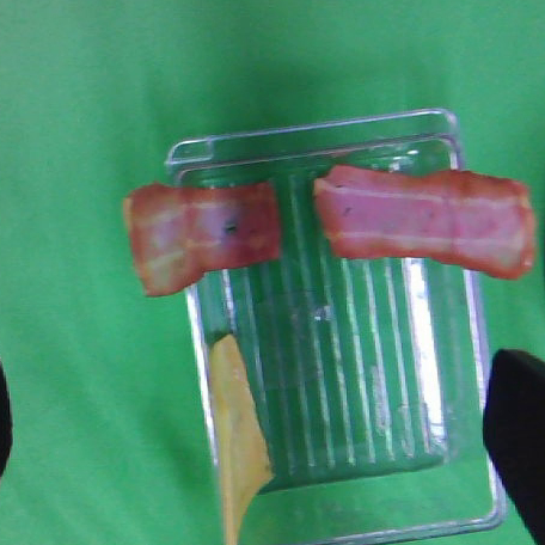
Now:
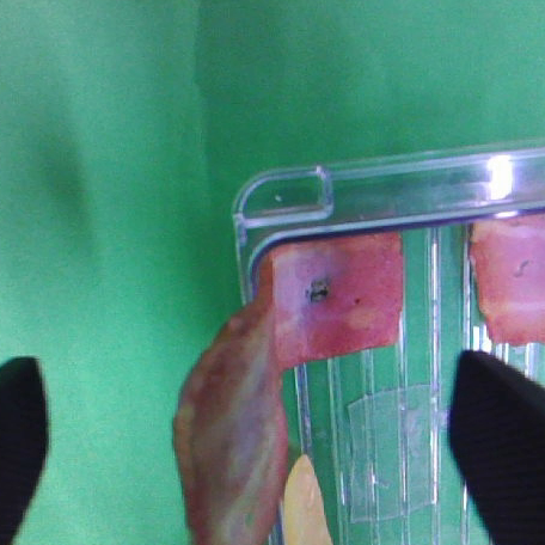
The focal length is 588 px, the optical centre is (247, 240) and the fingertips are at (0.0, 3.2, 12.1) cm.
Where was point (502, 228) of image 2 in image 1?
[331, 188]
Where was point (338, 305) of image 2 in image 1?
[242, 234]
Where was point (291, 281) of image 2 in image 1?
[212, 220]
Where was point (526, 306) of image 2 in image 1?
[352, 234]
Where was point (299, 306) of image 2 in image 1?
[219, 236]
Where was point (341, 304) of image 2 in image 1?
[243, 233]
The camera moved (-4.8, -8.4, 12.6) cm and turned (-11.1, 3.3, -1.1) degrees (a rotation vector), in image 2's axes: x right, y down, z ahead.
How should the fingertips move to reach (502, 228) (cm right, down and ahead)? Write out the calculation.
Same point in image 1: (331, 188)
Lens distortion: small
With the camera's turn undone = (331, 188) rotated by (11.1, -3.3, 1.1) degrees = (301, 72)
Shift in x = 301 - 502 = -201 px
Pixels from centre = 301 - 247 = 54 px
Depth = (focal length · move right - pixels from centre · move ahead) / shift = (588 · (-4.8) - 54 · 12.6) / (-201) = (-2822.4 - 680.4) / (-201) = -3502.8 / (-201) = 17.4 cm
Right of the camera = (x - centre x) · depth / focal length = (502 - 247) · 17.4 / 588 = 7.5 cm
Down from the camera = (y - centre y) · depth / focal length = (228 - 240) · 17.4 / 588 = -0.4 cm
Offset = (right, down, depth) - fingertips = (7.5, -0.4, 17.4) - (0.0, 3.2, 12.1) = (7.5, -3.6, 5.3) cm
Between the fingers? no
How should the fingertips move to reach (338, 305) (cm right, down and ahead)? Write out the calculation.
Same point in image 1: (242, 234)
Lens distortion: small
With the camera's turn undone = (242, 234) rotated by (11.1, -3.3, 1.1) degrees = (209, 118)
Shift in y = 118 - 305 = -187 px
Pixels from centre = 118 - 240 = -122 px
Depth = (focal length · move down - pixels from centre · move ahead) / shift = (588 · (-8.4) - (-122) · 12.6) / (-187) = (-4939.2 - (-1537.2)) / (-187) = -3402 / (-187) = 18.2 cm
Right of the camera = (x - centre x) · depth / focal length = (338 - 247) · 18.2 / 588 = 2.8 cm
Down from the camera = (y - centre y) · depth / focal length = (305 - 240) · 18.2 / 588 = 2.0 cm
Offset = (right, down, depth) - fingertips = (2.8, 2.0, 18.2) - (0.0, 3.2, 12.1) = (2.8, -1.2, 6.1) cm
Between the fingers? no
